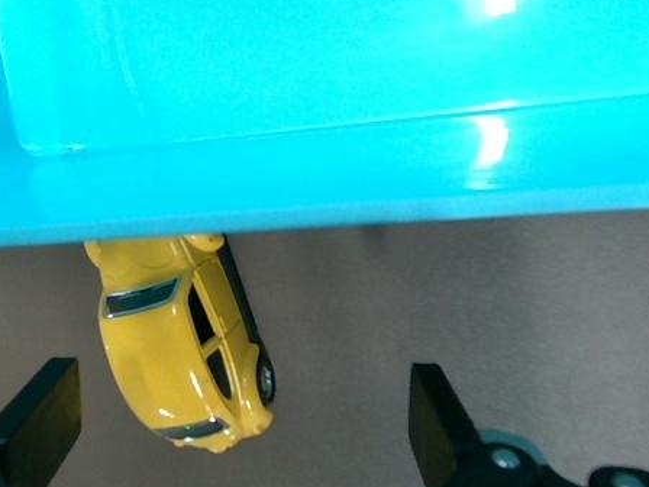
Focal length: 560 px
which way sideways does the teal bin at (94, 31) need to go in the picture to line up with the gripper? right
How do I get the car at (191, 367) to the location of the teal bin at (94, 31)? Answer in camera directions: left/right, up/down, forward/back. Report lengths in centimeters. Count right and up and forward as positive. (-4.0, +11.8, +2.3)
